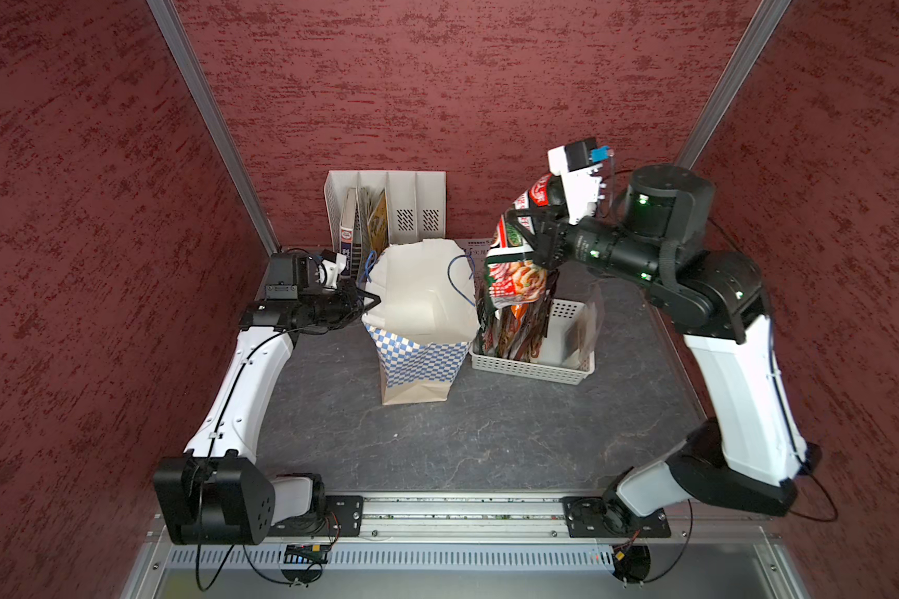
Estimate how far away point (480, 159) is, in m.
1.03
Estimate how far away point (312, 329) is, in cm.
67.0
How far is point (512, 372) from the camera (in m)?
0.93
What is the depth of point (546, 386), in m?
0.94
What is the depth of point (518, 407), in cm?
90.5
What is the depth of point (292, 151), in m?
1.00
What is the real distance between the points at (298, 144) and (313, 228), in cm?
29.2
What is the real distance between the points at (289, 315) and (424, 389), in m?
0.42
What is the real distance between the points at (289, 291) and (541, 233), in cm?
39.5
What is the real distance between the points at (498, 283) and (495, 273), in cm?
2.3
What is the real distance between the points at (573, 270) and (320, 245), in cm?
83.1
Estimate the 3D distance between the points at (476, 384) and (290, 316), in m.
0.54
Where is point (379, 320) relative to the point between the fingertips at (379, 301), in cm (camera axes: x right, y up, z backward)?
0.3, -3.7, 2.1
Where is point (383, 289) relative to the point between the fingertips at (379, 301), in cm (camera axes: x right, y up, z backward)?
0.3, 2.4, -3.8
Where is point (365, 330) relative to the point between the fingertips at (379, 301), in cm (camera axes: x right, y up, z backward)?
-1.9, -5.2, 5.1
